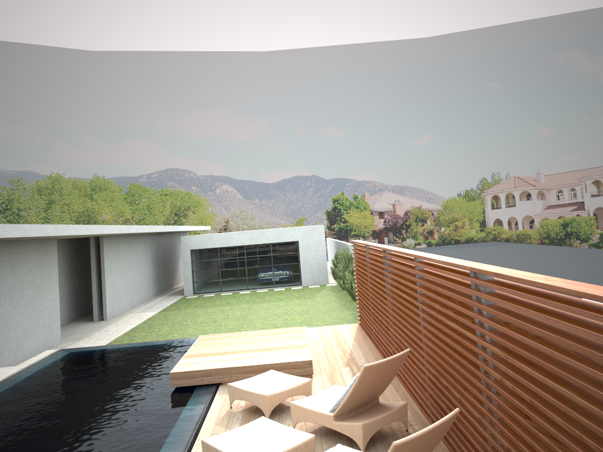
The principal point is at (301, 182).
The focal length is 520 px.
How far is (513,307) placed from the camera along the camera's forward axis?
3090 millimetres

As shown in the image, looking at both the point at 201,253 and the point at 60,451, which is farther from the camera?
the point at 201,253

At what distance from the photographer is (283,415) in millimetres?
5927

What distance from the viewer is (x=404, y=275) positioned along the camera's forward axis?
605cm

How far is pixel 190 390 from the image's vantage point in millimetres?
7200

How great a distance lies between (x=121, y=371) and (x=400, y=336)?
4788 millimetres

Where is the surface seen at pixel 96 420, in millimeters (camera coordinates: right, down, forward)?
(-2480, 2880, 6289)

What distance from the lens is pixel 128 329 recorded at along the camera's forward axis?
52.8ft

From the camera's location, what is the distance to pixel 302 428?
217 inches

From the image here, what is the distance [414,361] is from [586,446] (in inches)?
144

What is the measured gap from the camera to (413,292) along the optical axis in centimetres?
567

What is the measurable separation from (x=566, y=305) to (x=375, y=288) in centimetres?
590

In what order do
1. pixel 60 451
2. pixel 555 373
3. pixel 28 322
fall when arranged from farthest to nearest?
pixel 28 322 > pixel 60 451 > pixel 555 373

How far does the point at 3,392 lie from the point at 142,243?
15889 mm

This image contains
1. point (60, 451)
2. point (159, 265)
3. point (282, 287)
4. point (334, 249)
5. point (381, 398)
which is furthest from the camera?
point (334, 249)

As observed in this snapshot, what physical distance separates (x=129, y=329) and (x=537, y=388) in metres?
15.1

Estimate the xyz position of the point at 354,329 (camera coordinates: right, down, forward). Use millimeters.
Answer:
(1055, 2922, 10300)

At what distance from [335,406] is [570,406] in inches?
115

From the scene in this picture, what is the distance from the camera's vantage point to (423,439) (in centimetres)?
325

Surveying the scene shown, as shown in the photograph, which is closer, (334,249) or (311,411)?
(311,411)

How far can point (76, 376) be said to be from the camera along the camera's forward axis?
8.44 metres

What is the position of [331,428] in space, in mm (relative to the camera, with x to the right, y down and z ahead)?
(294, 2387, 5038)

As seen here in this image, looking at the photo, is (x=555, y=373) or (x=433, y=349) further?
(x=433, y=349)
